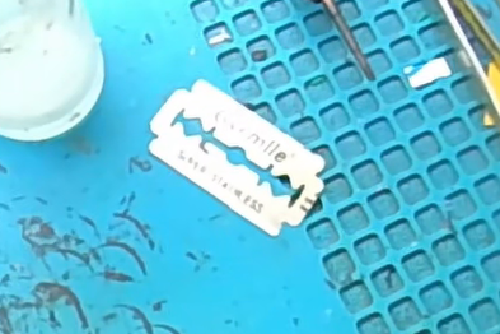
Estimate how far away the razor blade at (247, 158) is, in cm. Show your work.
Opposite edges: (161, 106), (312, 209)
Physical span ≈ 4.4 cm
Apparent span = √((312 - 161)² + (209 - 106)²) = 183 px
Focal length ≈ 790 px
Depth = focal length · physical span / apparent span = 790 · 4.4 / 183 = 19.0 cm
